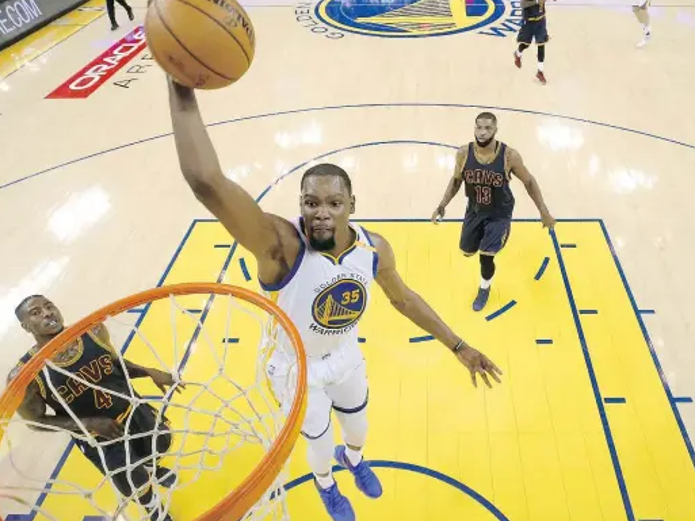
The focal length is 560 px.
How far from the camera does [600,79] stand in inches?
337

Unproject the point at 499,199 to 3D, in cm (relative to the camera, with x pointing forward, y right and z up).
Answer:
(419, 116, 46)

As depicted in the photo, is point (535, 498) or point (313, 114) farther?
point (313, 114)

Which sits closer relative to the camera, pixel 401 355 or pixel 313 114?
pixel 401 355

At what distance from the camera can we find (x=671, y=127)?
7.19m

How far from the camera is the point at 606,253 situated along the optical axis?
16.9 ft

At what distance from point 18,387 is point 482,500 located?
260 centimetres

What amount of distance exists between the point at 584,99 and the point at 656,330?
188 inches

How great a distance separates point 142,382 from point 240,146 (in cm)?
401

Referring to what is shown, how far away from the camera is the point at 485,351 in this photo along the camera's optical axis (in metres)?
4.32

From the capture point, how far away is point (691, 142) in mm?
6845

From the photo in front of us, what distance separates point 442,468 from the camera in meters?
3.57

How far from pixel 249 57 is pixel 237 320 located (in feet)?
9.38

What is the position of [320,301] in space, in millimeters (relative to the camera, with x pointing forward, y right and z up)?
(2524, -119, -183)

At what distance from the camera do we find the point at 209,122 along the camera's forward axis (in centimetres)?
797

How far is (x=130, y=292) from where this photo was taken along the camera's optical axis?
5106 mm

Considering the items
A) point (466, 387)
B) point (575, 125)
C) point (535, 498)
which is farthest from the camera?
point (575, 125)

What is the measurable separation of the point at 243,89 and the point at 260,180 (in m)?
2.91

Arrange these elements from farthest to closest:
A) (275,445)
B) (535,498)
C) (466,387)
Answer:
1. (466,387)
2. (535,498)
3. (275,445)

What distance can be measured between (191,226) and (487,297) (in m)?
3.13

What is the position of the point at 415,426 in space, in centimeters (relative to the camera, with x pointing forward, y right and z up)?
(384, 47, -115)

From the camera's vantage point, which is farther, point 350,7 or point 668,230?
point 350,7

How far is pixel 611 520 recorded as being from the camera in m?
3.25
